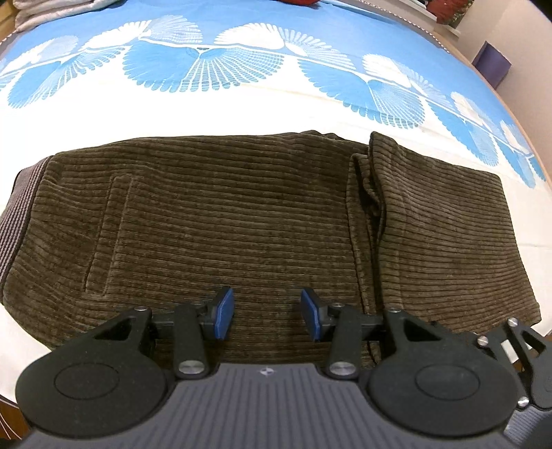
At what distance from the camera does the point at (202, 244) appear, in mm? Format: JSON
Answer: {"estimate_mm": 194}
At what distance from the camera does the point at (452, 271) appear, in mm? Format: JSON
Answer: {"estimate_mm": 222}
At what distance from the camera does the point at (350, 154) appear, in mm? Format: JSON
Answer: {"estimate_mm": 249}
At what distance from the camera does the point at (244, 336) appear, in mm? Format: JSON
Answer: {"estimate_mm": 174}
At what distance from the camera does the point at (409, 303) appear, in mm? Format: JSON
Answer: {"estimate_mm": 202}
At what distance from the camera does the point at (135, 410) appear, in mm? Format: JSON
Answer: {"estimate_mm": 39}
